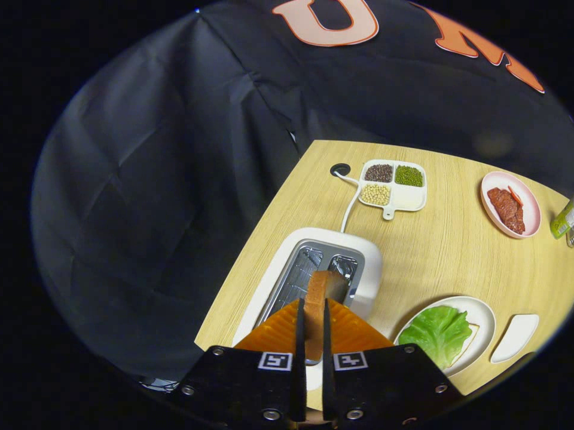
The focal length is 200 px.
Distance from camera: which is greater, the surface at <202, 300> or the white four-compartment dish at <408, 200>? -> the surface at <202, 300>
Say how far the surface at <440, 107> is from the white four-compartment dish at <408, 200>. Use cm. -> about 37.4 cm
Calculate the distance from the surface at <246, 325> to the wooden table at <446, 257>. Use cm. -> about 35.9 cm
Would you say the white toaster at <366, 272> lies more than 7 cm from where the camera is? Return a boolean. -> true
